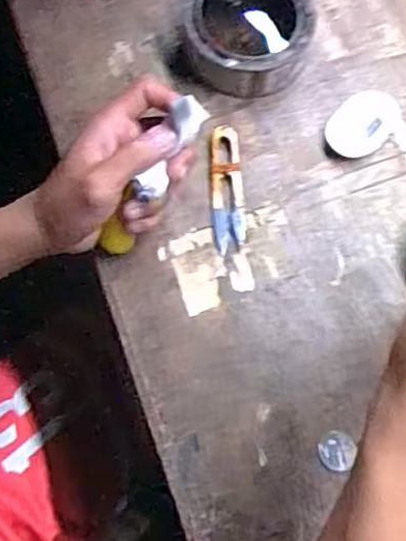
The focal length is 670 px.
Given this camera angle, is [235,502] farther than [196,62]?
No

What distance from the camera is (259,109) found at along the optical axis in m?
0.540

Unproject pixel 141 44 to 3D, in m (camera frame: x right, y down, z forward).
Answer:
(-0.052, -0.191, 0.553)

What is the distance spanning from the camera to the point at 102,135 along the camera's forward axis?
1.435ft

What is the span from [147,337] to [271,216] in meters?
0.131

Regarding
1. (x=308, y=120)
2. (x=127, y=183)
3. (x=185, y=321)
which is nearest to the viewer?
(x=127, y=183)

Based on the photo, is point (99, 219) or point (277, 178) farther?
point (277, 178)

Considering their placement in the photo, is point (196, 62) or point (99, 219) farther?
point (196, 62)

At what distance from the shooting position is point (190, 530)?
449 mm

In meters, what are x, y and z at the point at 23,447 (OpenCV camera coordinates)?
(-0.151, 0.148, 0.596)

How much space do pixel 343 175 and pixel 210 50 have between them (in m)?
0.144

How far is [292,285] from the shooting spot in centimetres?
49.8

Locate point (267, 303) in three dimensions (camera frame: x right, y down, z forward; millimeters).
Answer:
(47, 23, 494)

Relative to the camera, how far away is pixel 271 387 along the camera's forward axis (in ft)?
1.564

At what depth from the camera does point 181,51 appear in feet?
1.793

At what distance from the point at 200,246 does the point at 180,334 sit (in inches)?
2.65

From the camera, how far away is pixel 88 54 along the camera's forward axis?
551 millimetres

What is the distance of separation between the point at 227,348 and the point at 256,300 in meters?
0.041

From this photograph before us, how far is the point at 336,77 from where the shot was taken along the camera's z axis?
55.2 cm

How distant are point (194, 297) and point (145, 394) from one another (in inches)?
2.94

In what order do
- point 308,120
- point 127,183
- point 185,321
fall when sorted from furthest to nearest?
point 308,120 > point 185,321 > point 127,183

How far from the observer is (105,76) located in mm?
544

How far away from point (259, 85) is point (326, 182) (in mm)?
98
